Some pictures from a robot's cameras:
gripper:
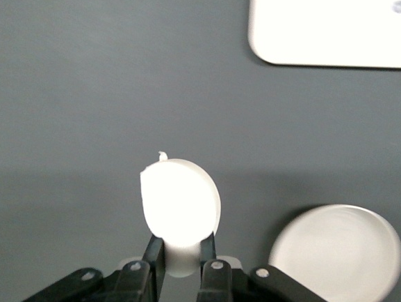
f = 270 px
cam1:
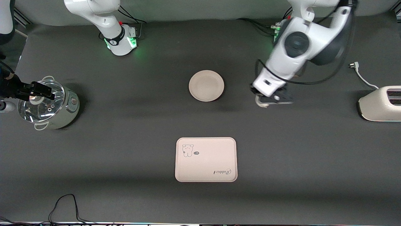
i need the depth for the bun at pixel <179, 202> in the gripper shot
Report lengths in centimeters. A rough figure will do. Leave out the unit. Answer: 14
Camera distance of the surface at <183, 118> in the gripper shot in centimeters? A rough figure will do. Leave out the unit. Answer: 39
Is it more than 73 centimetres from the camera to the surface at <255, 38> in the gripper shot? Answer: No.
